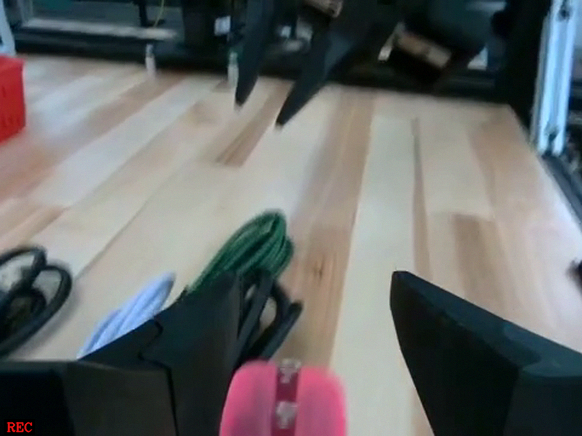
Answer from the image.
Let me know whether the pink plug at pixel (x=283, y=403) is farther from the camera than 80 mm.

yes

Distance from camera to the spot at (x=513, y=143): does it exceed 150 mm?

yes

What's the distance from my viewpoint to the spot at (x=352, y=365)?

165 mm

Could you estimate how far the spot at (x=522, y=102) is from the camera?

422 mm

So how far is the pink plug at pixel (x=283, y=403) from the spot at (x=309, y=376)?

12 mm

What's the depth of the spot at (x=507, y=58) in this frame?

419 mm

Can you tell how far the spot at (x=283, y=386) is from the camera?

111 mm

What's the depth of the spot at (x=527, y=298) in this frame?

200 mm

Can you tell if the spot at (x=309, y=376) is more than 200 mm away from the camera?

no

